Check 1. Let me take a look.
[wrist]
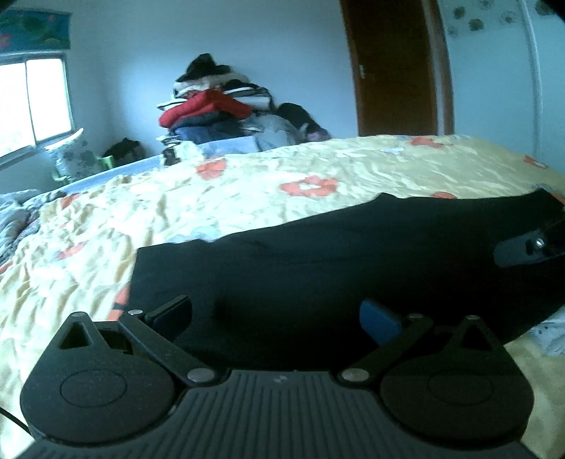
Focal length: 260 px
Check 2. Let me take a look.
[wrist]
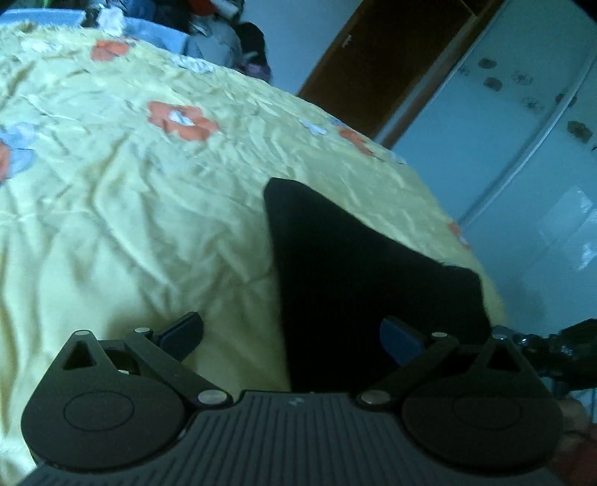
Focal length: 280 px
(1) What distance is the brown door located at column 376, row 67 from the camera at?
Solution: 1985 millimeters.
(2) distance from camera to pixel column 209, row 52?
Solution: 1390 millimeters.
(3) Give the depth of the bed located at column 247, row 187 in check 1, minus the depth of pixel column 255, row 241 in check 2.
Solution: 245 millimeters.
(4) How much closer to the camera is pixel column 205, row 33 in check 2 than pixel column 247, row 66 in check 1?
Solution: 763 millimeters.
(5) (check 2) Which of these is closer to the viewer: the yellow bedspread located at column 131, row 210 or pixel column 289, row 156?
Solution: The yellow bedspread located at column 131, row 210.
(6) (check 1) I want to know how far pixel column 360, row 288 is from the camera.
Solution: 178 millimeters.
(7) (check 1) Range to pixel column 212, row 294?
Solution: 187 millimeters.
